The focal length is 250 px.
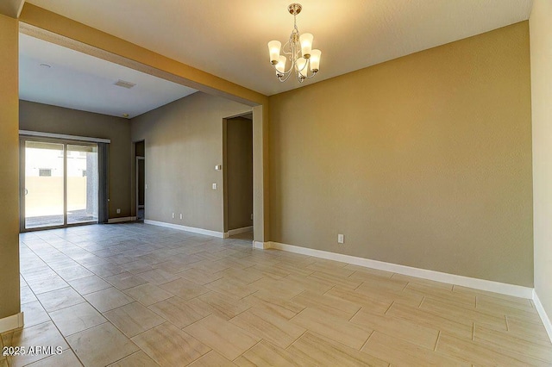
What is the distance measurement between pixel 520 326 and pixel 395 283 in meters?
1.11

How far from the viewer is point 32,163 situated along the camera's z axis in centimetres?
637

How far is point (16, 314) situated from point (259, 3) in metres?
3.44

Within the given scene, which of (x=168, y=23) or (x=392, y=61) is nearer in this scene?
(x=168, y=23)

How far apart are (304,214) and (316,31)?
8.83 feet

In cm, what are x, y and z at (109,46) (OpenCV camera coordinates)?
(-181, -149, 271)

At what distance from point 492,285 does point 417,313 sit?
1.13 m

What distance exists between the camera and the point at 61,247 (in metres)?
4.74

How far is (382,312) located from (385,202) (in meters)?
1.52

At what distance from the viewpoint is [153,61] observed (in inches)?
121

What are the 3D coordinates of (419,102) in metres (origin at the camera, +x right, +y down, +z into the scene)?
(1.82, -1.03, 3.15)

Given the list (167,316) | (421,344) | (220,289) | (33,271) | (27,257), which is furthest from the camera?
(27,257)

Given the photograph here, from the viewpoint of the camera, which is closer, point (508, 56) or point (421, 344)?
point (421, 344)

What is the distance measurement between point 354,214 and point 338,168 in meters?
0.73

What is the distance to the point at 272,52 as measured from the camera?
237 centimetres

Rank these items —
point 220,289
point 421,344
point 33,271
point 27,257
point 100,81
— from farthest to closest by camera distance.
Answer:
1. point 100,81
2. point 27,257
3. point 33,271
4. point 220,289
5. point 421,344

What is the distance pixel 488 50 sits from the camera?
108 inches

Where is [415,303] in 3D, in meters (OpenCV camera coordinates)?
(1.41, 1.21, 2.51)

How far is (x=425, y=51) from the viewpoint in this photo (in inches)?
122

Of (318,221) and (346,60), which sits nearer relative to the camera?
(346,60)

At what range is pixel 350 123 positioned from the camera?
3729 millimetres

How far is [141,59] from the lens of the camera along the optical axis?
9.71ft

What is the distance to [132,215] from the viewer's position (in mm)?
8289
